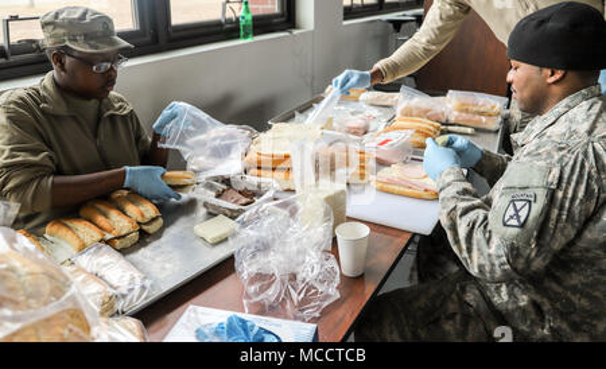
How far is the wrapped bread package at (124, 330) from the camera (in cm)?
73.7
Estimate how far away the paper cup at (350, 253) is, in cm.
110.4
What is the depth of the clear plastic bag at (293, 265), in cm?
111.6
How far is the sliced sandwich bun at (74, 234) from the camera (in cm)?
119.1
